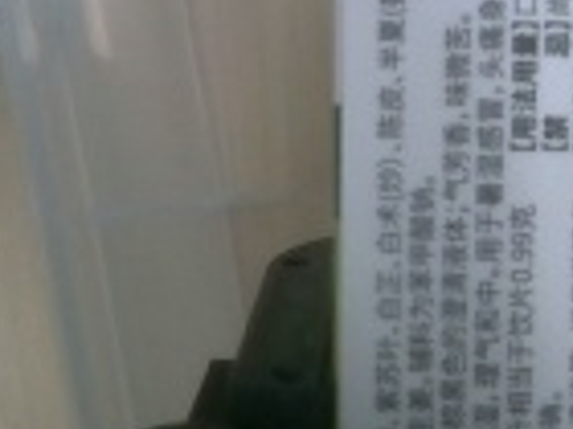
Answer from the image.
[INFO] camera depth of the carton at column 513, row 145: 6.8 centimeters
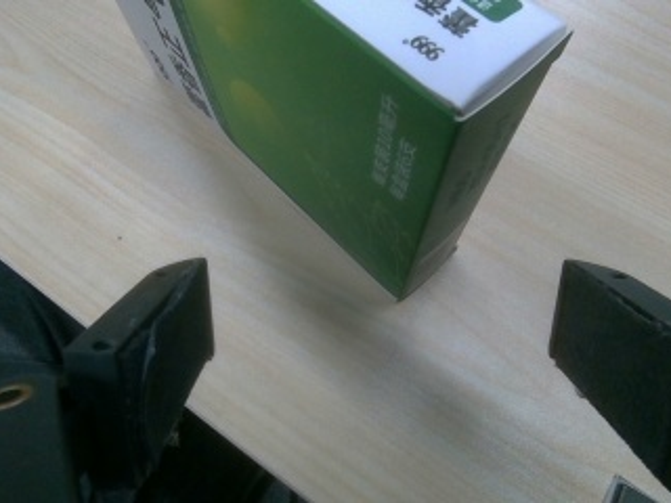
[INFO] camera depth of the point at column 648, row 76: 18.2 centimeters
